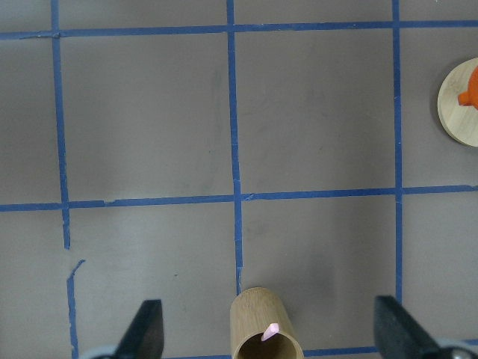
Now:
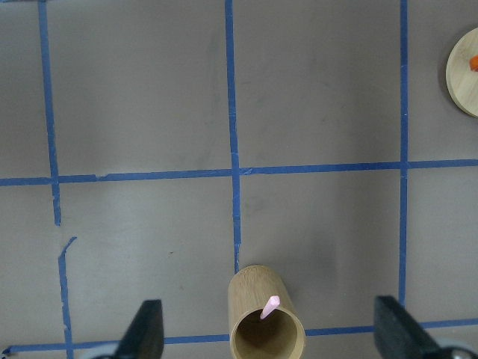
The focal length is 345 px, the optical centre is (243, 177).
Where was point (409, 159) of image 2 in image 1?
[404, 185]
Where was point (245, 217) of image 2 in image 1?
[246, 241]
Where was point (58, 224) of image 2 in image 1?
[67, 247]
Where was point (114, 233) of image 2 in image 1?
[121, 256]
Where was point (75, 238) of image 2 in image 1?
[83, 261]
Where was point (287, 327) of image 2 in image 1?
[287, 351]
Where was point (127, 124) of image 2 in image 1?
[134, 153]
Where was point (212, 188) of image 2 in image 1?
[215, 213]
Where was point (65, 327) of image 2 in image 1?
[72, 347]
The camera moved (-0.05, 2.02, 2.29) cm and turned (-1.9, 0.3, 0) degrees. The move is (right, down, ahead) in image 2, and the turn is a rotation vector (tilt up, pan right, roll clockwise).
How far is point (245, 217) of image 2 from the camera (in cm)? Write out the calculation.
Match in image 1: (246, 241)
Lens distortion: small
Corrected for the turn = (246, 241) rotated by (1.9, -0.3, 0) degrees = (244, 229)
Parallax in y = 229 − 217 = 12 px
Pixels from centre = 229 − 177 = 52 px
Depth = (focal length × move down − pixels from centre × move ahead) / parallax = (345 × 2.02 − 52 × 2.29) / 12 = (696.9 − 119.08) / 12 = 577.82 / 12 = 48.2 cm
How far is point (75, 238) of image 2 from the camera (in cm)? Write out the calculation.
Match in image 1: (83, 261)
Lens distortion: small
Corrected for the turn = (83, 261) rotated by (1.9, -0.3, 0) degrees = (82, 249)
Parallax in y = 249 − 238 = 11 px
Pixels from centre = 249 − 177 = 72 px
Depth = (focal length × move down − pixels from centre × move ahead) / parallax = (345 × 2.02 − 72 × 2.29) / 11 = (696.9 − 164.88) / 11 = 532.02 / 11 = 48.4 cm
